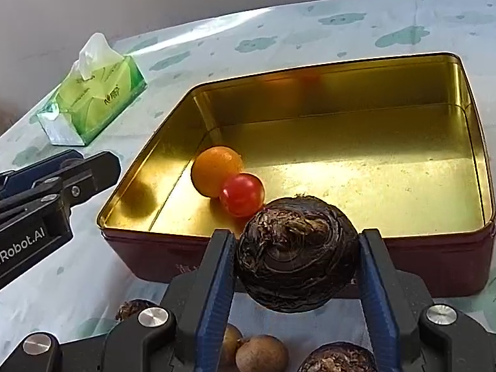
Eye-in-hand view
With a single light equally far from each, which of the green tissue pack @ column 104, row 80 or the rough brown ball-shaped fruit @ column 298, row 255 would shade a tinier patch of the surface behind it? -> the rough brown ball-shaped fruit
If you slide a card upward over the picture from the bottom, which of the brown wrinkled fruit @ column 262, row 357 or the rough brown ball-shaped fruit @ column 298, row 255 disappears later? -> the rough brown ball-shaped fruit
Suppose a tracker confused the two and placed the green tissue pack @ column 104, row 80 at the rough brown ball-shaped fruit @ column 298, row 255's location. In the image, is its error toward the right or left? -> right
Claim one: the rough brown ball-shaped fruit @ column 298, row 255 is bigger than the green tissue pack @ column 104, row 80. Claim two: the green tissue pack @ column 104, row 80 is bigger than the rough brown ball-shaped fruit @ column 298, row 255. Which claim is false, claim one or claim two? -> claim one
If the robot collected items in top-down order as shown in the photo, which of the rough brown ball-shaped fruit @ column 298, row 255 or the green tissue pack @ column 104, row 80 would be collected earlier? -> the green tissue pack
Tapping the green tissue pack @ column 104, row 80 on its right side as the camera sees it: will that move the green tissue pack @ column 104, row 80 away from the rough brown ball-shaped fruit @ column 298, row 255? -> yes
